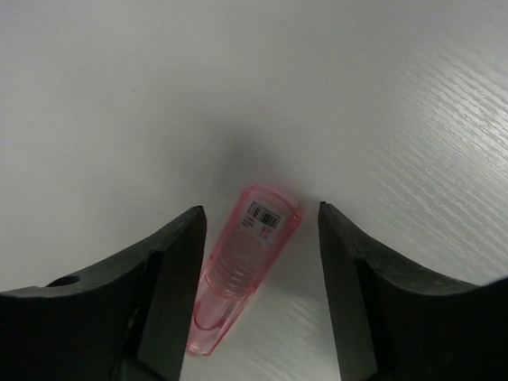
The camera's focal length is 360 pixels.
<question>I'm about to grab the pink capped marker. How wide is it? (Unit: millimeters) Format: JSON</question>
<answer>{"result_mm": 24}</answer>
